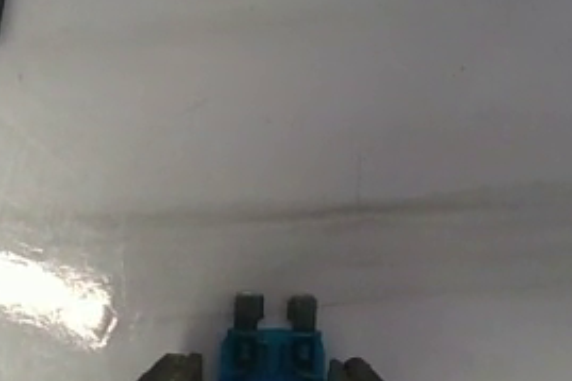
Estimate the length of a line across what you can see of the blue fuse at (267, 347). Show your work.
Real size ~ 1.8 cm
Opposite edges: (221, 345), (323, 350)
Size in the image = sqrt((323 - 221)**2 + (350 - 345)**2) = 102 px
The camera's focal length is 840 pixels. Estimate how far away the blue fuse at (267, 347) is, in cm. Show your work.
Depth = focal length * real size / size in the image = 840 * 1.8 / 102 = 14.8 cm
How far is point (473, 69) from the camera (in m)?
0.136
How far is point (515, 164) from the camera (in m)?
0.142
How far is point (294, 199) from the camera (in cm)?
14.2
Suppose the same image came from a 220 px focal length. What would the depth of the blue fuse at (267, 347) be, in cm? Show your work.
Depth = focal length * real size / size in the image = 220 * 1.8 / 102 = 3.9 cm
